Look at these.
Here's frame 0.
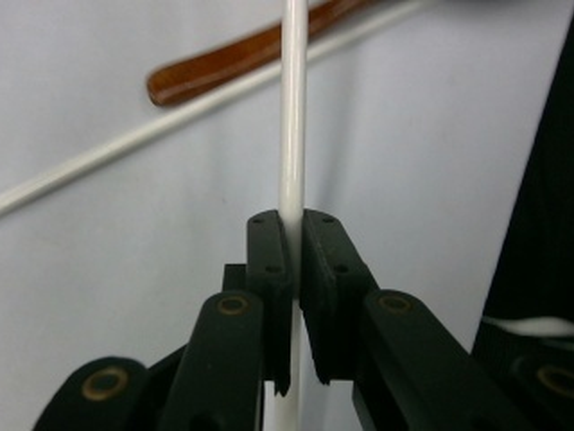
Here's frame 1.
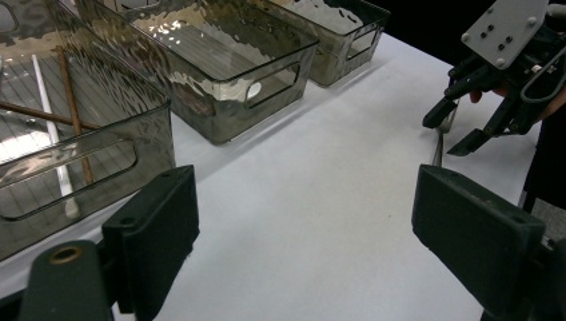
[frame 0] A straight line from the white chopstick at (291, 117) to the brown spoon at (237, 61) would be 7.8 centimetres long.
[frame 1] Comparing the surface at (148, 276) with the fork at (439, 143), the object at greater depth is the fork at (439, 143).
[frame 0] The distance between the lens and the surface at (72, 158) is 15.1 centimetres.
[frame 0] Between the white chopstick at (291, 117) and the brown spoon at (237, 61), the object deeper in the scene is the brown spoon.
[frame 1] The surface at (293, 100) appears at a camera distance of 36.1 centimetres.
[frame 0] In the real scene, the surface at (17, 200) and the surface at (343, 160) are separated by 13.2 centimetres, point to point.
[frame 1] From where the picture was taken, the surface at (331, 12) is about 49.4 centimetres away.
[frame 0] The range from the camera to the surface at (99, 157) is 15.1 centimetres.
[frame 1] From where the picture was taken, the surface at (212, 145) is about 29.4 centimetres away.
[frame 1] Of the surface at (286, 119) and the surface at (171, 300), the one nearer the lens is the surface at (171, 300).
